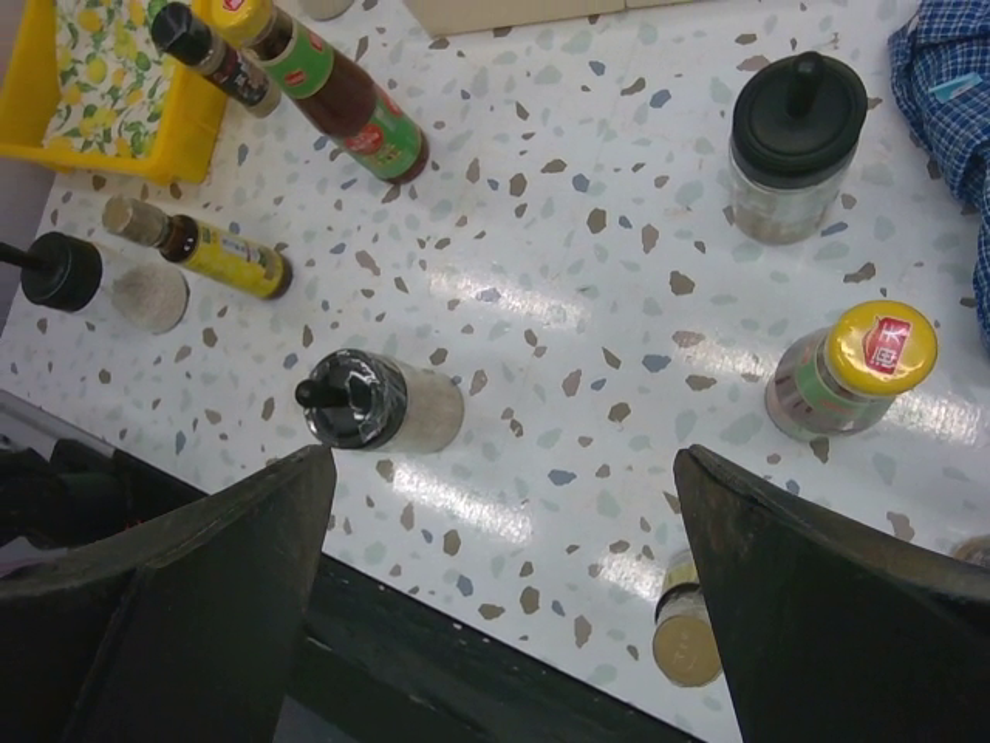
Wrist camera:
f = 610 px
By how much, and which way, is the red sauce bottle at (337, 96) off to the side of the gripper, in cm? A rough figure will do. left 11
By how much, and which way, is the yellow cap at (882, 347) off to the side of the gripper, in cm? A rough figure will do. right 13
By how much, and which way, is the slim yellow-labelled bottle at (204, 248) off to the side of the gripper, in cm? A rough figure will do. left 22
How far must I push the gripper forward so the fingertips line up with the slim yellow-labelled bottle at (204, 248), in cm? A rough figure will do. 28
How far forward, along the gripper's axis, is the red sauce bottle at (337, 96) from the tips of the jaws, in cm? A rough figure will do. 31
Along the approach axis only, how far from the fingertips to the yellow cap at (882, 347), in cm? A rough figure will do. 6
